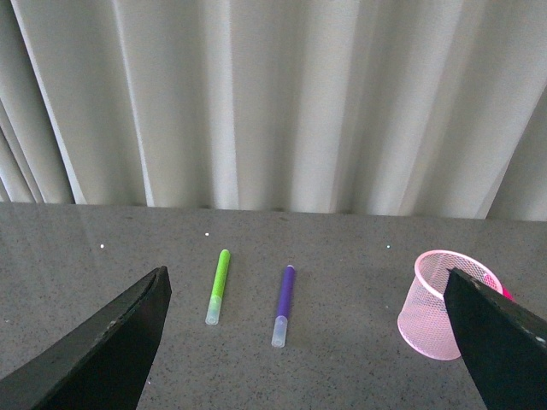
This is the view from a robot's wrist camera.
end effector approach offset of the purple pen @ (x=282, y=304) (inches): 10
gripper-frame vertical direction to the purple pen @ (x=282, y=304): down
